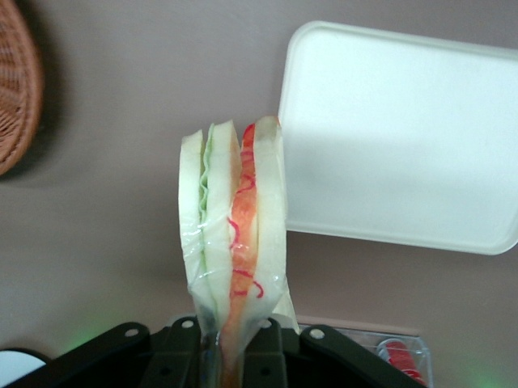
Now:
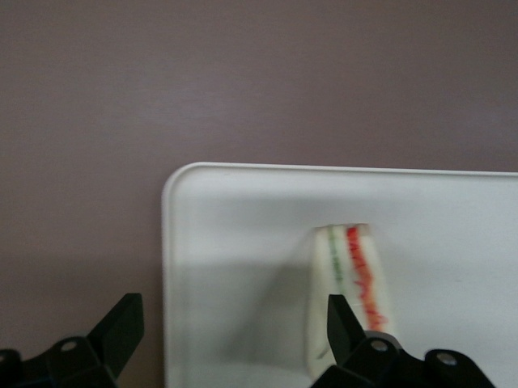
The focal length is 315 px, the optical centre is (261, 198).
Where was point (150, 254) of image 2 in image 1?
[270, 96]
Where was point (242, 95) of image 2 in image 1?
out of view
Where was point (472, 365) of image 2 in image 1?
on the gripper
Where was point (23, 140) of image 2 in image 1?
out of view
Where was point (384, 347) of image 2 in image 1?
on the gripper
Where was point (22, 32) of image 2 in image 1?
out of view
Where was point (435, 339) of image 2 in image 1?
[458, 187]
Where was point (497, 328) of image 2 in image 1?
[505, 185]
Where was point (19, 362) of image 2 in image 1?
on the gripper
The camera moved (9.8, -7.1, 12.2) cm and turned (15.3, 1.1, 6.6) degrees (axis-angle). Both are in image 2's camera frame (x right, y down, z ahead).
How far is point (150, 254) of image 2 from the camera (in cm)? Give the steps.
In image 1: (270, 96)
Lens distortion: small
With the camera's turn undone = (270, 96) rotated by (-15.3, -1.1, -6.6) degrees = (257, 183)
Disparity in x = 257 - 150 = 107 px
Pixels from centre = 257 - 261 = -4 px
Depth = (focal length × move right - pixels from centre × move ahead) / disparity = (315 × 9.8 - (-4) × 12.2) / 107 = (3087 - (-48.8)) / 107 = 3135.8 / 107 = 29.3 cm
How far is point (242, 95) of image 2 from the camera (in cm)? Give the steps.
In image 1: out of view, so can't triangulate
Estimated depth ≈ 27.4 cm
